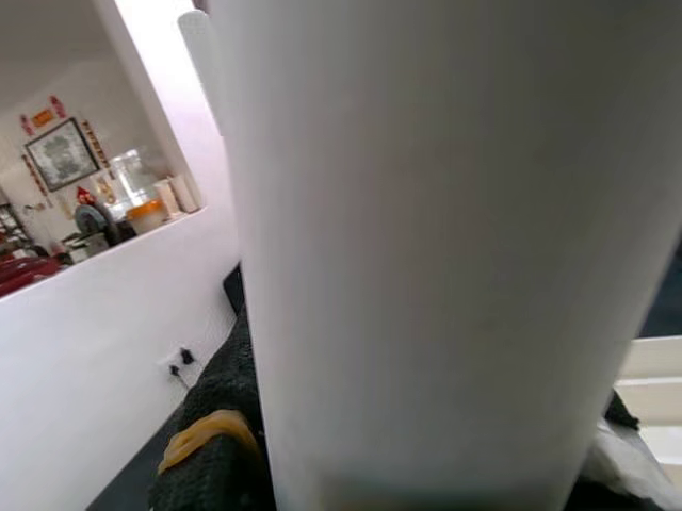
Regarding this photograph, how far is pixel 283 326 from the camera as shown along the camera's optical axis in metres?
0.053

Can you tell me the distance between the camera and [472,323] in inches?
1.83

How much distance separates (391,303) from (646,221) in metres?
0.029

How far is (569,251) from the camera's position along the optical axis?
0.045 meters

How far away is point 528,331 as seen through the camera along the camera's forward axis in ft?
0.154

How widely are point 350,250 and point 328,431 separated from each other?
24 millimetres

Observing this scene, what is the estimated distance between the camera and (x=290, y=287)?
2.00 inches

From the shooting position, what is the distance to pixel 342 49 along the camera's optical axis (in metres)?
0.043

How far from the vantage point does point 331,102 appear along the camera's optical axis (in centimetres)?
4.4

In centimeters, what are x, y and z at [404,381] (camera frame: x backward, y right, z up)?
(-4.9, 0.7, -1.5)

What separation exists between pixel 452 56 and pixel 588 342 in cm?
3.5

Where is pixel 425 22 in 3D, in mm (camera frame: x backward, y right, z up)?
(-42, 8, 22)

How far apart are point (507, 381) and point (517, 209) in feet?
0.065

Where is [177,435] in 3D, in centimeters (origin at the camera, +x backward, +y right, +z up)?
(-6.1, -2.4, -2.7)

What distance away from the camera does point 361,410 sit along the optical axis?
0.167ft

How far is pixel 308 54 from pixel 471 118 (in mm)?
18

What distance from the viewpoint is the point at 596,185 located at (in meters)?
0.044

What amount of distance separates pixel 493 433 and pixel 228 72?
53 millimetres
